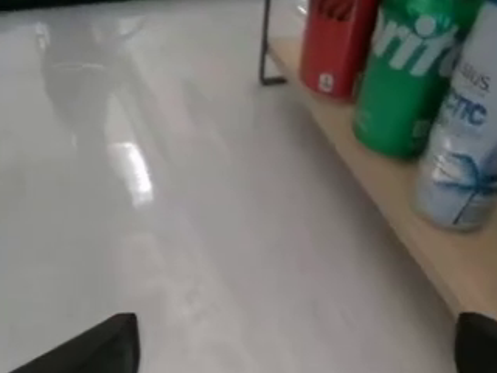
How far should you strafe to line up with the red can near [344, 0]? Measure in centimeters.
It comes to 5.5 cm to the right.

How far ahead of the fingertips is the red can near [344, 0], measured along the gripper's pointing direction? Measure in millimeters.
Approximately 310 mm.

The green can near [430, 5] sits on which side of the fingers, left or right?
Easy: right.

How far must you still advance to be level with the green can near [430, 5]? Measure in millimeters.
Looks like 228 mm.

